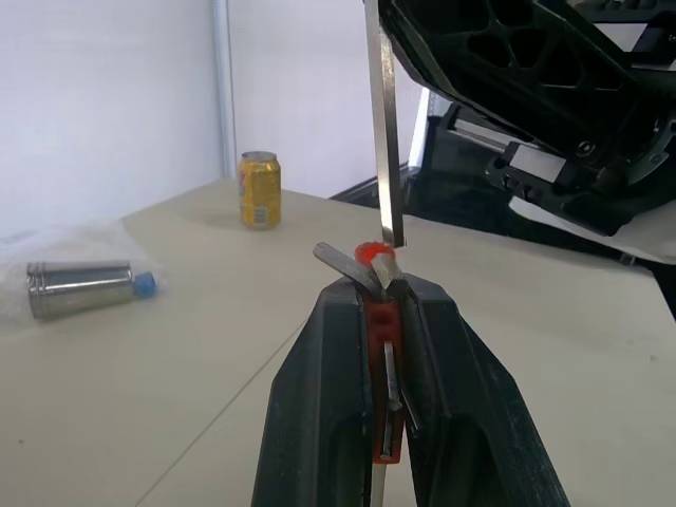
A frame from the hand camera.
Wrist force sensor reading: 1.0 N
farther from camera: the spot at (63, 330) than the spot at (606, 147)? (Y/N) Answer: Y.
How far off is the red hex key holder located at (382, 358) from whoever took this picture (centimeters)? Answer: 8 centimetres.
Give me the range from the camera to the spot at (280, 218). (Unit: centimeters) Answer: 68 centimetres.
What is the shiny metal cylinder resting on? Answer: It is lying on a clear plastic bag on the table.
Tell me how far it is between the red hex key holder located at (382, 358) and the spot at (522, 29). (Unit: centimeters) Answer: 7 centimetres.
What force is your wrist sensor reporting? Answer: My wrist force sensor reads 1.0 N.
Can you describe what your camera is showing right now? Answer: My dark gripper fingers are holding a red object with metal pieces above a pale tabletop, with a drink can, a shiny metal cylinder, and black robotic hardware also in view.
